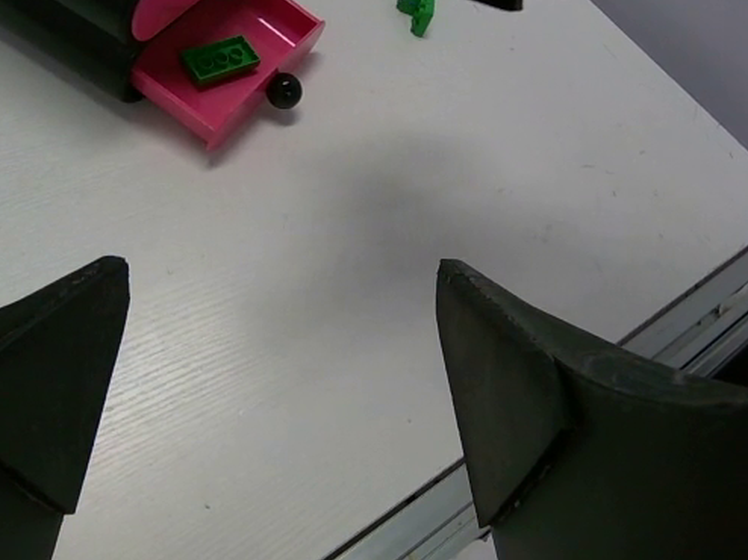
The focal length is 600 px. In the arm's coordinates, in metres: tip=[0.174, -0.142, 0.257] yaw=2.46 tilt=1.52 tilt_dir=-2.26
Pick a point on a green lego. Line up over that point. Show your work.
Green lego: pixel (212, 62)
Where the gripper would land: (175, 475)
Offset right in the picture ≈ -0.015 m, after correcting for the viewing angle (in raw pixels, the point is right of the landing spot)
Offset up in the picture ≈ 0.315 m
Picture right, in the arm's axes = (cos(yaw), sin(yaw)) = (cos(2.46), sin(2.46)) = (-0.777, 0.630)
Picture up, in the arm's axes = (-sin(yaw), cos(yaw)) = (-0.630, -0.777)
Move = offset right · picture right + offset up · picture up = -0.015 · (-0.777, 0.630) + 0.315 · (-0.630, -0.777) = (-0.187, -0.254) m
Goal = tip + move = (0.174, -0.142) + (-0.187, -0.254) = (-0.013, -0.396) m
Distance to move = √((-0.187)² + (-0.254)²) = 0.315 m
Lined up before moving (within 0.02 m)? 0.315 ≥ 0.02, so no
